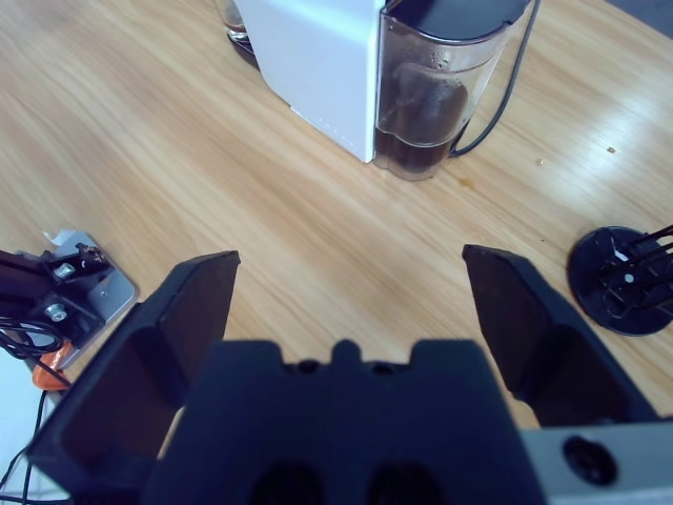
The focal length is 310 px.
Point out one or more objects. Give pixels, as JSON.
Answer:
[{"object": "water tank", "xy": [431, 88]}]

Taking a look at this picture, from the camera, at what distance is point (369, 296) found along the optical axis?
32.4 cm

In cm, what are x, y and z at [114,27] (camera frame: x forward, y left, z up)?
(44.9, 34.4, 35.7)

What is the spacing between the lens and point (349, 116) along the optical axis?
0.310 meters

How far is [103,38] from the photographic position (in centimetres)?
44.5

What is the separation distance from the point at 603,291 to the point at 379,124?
10.81 inches

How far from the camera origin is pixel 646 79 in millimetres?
379

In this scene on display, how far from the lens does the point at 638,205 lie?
1.103ft

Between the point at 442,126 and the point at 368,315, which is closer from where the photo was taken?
the point at 442,126

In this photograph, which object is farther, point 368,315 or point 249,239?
point 249,239

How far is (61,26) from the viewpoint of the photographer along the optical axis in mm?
458

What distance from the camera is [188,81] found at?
1.355 ft

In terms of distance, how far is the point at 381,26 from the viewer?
21.0 cm

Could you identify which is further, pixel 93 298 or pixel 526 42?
pixel 526 42

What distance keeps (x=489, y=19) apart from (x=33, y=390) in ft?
1.704

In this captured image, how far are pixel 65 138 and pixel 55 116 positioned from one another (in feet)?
0.155

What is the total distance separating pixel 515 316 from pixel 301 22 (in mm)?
286

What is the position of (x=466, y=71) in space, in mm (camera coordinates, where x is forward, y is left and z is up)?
(213, -83, 135)
